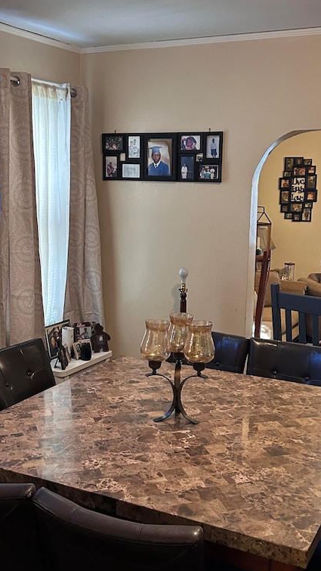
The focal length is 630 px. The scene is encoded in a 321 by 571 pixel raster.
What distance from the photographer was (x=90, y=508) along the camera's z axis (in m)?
1.85

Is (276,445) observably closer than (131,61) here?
Yes

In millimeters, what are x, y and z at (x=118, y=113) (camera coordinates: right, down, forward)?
(-303, -1230, 4591)

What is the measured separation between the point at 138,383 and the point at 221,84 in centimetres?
229

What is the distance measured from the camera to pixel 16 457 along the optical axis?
199cm

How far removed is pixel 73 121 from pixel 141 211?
2.54 ft

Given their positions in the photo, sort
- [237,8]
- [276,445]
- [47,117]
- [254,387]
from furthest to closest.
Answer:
[47,117]
[237,8]
[254,387]
[276,445]

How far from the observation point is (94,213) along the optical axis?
4567 millimetres

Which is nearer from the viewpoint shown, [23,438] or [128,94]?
[23,438]

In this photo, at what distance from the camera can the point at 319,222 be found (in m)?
7.90

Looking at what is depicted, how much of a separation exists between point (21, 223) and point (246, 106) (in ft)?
5.30

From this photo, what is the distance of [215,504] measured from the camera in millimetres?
1692

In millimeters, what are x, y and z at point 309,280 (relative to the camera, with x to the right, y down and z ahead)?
(1560, -53, 6653)

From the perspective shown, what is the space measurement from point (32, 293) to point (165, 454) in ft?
7.21

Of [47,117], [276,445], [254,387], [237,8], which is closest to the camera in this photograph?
[276,445]

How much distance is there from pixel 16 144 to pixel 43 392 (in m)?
1.78

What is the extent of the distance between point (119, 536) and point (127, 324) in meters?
3.40

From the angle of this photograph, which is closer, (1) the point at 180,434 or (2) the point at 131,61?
(1) the point at 180,434

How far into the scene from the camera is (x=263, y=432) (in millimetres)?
2225

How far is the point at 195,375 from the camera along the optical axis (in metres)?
2.40

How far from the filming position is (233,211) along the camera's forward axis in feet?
14.0

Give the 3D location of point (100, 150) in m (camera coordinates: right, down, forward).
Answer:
(-0.44, -0.99, 4.71)

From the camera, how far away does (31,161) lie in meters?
3.91
